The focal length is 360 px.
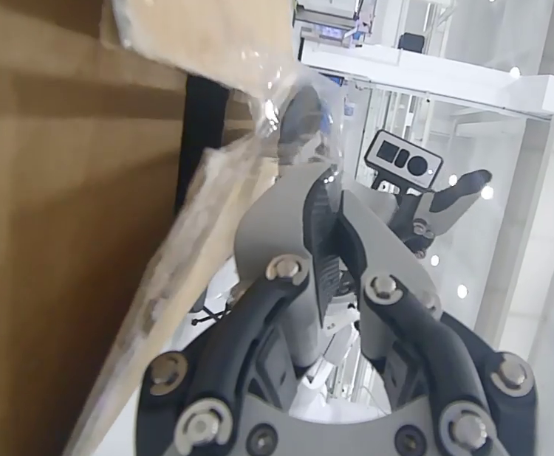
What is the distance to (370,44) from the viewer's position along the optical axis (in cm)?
700.9

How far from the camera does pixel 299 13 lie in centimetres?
613.8

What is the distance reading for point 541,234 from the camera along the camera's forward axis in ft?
21.12

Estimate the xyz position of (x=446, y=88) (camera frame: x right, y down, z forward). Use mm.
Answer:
(3619, -2995, 6914)

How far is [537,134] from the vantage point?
682.0cm

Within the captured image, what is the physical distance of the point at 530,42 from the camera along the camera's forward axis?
6.17 metres

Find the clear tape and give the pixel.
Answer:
[300,101]

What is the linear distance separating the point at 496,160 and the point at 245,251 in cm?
907.9

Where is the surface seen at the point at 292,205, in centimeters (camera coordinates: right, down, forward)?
(0.7, -0.9, 14.1)

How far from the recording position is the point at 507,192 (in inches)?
296.47

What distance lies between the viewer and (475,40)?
6868mm

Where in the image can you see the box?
(2, 99)

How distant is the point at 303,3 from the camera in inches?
230.14
